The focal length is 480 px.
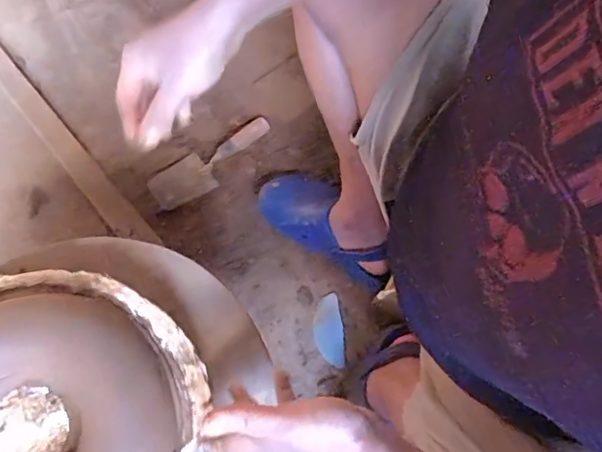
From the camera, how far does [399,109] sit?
0.538 meters

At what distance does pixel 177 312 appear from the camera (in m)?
0.531

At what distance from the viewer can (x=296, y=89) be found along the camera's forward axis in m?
0.871

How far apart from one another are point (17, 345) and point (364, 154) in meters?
0.426

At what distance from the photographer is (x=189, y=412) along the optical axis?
1.407ft

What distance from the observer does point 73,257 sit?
53.0 centimetres

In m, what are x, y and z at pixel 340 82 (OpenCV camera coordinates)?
(0.048, -0.176, 0.596)

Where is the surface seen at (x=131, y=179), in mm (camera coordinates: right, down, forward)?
(-304, -82, 850)

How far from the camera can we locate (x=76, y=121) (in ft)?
2.916

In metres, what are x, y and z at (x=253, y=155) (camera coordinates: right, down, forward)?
(-0.087, -0.128, 0.882)

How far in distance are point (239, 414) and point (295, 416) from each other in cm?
4.0

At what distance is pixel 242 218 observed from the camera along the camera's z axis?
867 mm

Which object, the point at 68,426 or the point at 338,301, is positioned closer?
the point at 68,426

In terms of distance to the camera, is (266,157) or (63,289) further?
(266,157)

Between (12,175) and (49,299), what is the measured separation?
1.605 ft

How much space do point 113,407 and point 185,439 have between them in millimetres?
69

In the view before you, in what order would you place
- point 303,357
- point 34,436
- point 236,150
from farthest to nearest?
point 236,150 → point 303,357 → point 34,436

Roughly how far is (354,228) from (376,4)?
1.046ft

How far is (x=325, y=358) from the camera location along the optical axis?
0.790 meters

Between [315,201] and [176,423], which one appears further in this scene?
[315,201]

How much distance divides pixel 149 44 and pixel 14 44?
67.7 cm

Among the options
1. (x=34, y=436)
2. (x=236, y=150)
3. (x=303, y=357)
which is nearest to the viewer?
(x=34, y=436)

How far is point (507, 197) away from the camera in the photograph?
0.296 meters
